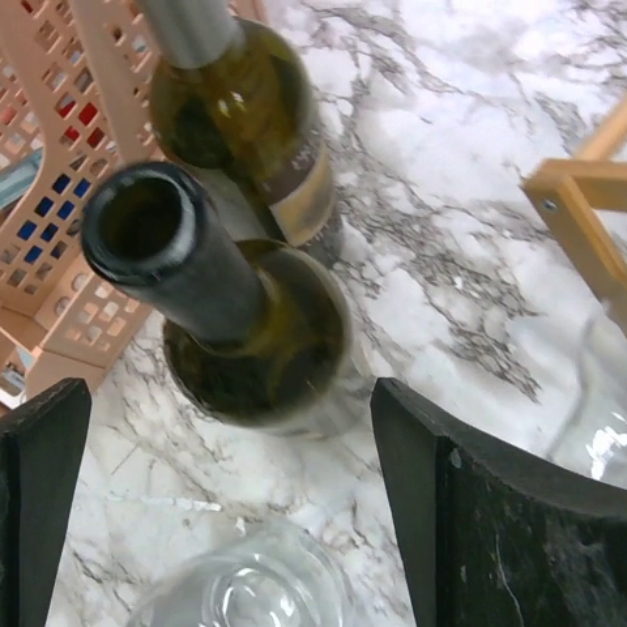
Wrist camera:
**Give the straight-line distance between the bottle seen at (231, 92) and the tool tip.**
About 12.7 cm straight-line.

